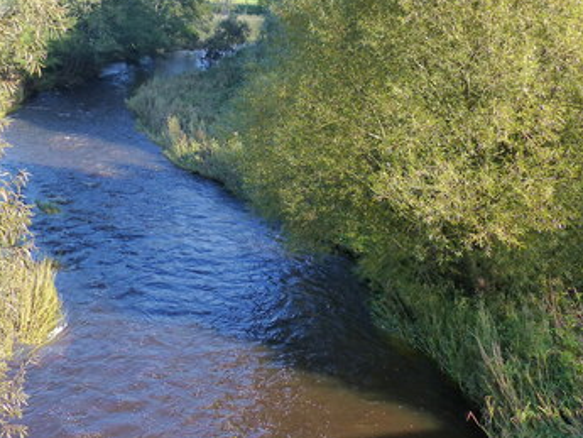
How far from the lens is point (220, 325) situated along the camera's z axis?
65.1ft

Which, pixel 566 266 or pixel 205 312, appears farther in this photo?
pixel 205 312

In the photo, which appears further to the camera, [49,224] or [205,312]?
[49,224]

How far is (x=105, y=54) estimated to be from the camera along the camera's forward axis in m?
65.6

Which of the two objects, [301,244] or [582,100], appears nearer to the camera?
[582,100]

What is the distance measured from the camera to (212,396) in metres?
16.3

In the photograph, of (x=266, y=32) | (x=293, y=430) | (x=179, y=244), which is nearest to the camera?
(x=293, y=430)

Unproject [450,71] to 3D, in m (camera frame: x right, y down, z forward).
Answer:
(3.99, -3.80, 15.66)

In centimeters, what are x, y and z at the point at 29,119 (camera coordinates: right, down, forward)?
(-2192, -832, 4671)

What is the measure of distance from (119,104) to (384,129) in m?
45.8

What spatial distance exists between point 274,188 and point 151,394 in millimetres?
7819

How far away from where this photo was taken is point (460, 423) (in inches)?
639

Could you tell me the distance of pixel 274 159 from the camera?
19.6 meters

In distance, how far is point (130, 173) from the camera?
35.5 metres

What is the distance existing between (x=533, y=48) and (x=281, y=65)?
10406mm

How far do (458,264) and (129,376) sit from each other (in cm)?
1018

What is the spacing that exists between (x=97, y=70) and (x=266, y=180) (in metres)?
54.1

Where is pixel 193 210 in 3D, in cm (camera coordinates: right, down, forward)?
(-513, -46, 3031)

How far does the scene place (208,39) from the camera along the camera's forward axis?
70.4 metres

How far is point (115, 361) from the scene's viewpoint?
17122mm

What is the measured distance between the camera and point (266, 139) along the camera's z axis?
20618mm

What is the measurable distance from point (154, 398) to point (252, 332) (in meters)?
4.67

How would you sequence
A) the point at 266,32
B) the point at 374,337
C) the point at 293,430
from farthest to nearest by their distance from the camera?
the point at 266,32 > the point at 374,337 > the point at 293,430
